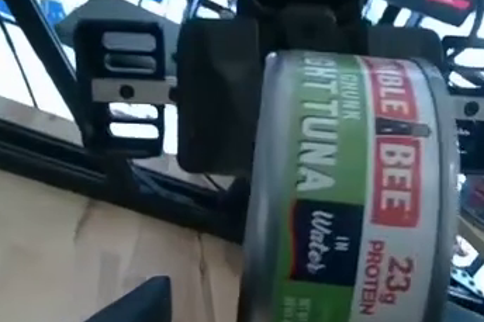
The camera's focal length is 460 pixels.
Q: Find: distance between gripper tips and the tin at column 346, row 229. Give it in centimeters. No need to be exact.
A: The fingertips are 4 centimeters from the tin at column 346, row 229.
